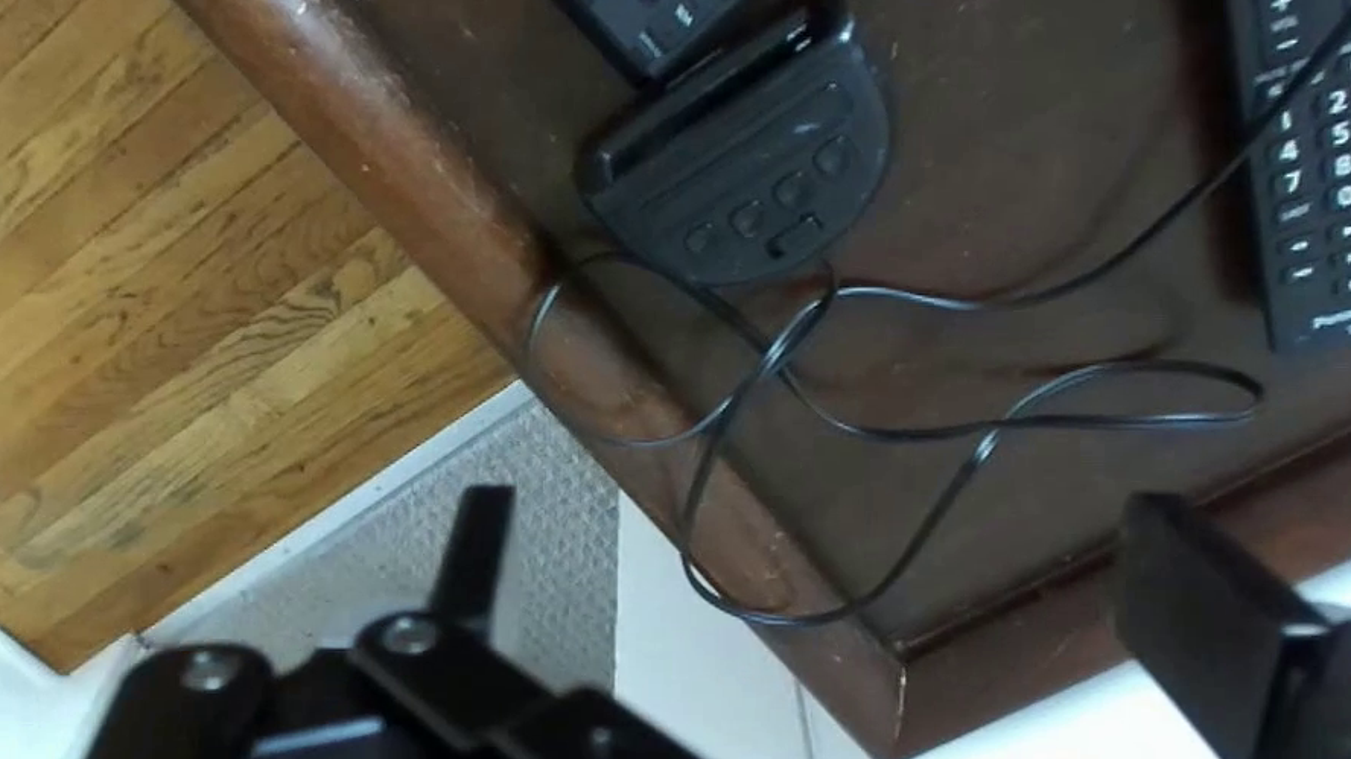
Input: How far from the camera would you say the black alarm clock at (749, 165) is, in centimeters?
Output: 33.0 cm
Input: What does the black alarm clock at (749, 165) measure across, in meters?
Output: 0.089 m
